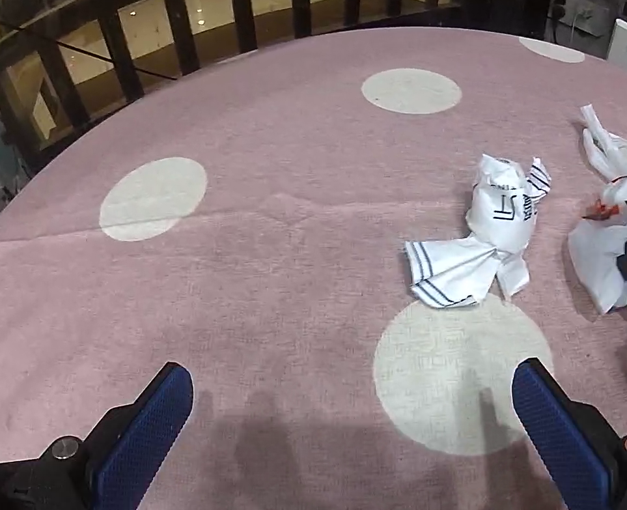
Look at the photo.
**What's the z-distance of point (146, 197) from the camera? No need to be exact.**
22 centimetres

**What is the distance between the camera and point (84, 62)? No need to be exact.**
66 centimetres

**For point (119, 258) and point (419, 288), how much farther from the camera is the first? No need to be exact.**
4 centimetres

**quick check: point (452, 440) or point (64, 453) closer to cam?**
point (64, 453)

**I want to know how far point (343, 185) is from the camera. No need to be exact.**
21 centimetres

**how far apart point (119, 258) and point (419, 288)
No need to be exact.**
15 centimetres

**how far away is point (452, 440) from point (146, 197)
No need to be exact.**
20 centimetres

